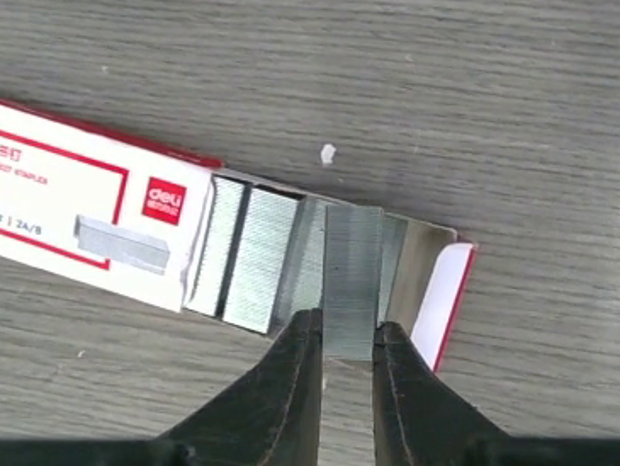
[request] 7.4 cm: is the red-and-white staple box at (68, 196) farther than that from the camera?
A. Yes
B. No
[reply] A. Yes
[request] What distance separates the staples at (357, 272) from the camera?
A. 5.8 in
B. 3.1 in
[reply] A. 5.8 in
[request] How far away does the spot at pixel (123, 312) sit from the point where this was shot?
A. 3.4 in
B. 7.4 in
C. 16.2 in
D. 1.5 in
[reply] B. 7.4 in
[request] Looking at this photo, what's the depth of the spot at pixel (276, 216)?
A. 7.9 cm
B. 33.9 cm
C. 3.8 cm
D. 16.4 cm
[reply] D. 16.4 cm
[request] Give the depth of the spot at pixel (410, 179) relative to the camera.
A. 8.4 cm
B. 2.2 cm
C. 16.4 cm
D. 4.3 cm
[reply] C. 16.4 cm
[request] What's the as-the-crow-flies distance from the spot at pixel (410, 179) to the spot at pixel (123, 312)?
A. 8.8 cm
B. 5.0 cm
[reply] A. 8.8 cm
